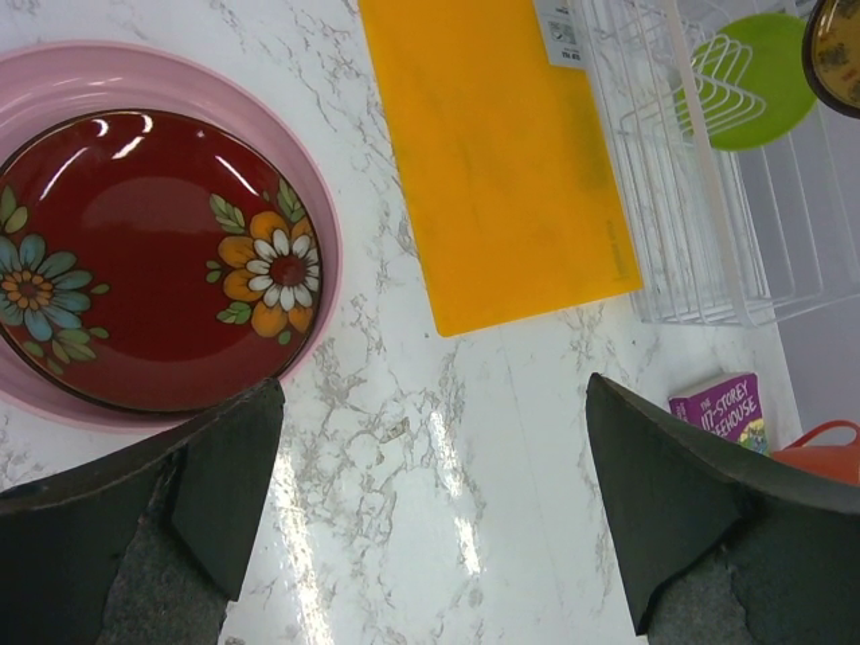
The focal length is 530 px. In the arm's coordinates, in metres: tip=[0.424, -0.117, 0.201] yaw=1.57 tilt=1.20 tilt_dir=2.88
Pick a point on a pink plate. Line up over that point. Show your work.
Pink plate: at (51, 83)
Going straight down, the gripper lands at: (254, 424)
Gap right in the picture ≈ -0.117 m
Gap up in the picture ≈ 0.159 m
Picture right, in the arm's axes = (cos(yaw), sin(yaw)) = (cos(1.57), sin(1.57)) = (0.001, 1.000)
Picture up, in the arm's axes = (-sin(yaw), cos(yaw)) = (-1.000, 0.001)
Move = gap right * picture right + gap up * picture up = -0.117 * (0.001, 1.000) + 0.159 * (-1.000, 0.001) = (-0.159, -0.117) m
Target = tip + move = (0.424, -0.117) + (-0.159, -0.117) = (0.265, -0.234) m
Length of the move = sqrt((-0.159)^2 + (-0.117)^2) = 0.197 m
Already lined up (within 0.02 m)? 0.197 >= 0.02, so no
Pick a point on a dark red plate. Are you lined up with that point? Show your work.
Dark red plate: at (163, 268)
Going straight down, the gripper lands at: (254, 424)
Gap right in the picture ≈ -0.058 m
Gap up in the picture ≈ 0.078 m
Picture right, in the arm's axes = (cos(yaw), sin(yaw)) = (cos(1.57), sin(1.57)) = (0.001, 1.000)
Picture up, in the arm's axes = (-sin(yaw), cos(yaw)) = (-1.000, 0.001)
Move = gap right * picture right + gap up * picture up = -0.058 * (0.001, 1.000) + 0.078 * (-1.000, 0.001) = (-0.078, -0.058) m
Target = tip + move = (0.424, -0.117) + (-0.078, -0.058) = (0.346, -0.175) m
Length of the move = sqrt((-0.078)^2 + (-0.058)^2) = 0.097 m
Lined up (within 0.02 m)? 0.097 >= 0.02, so no
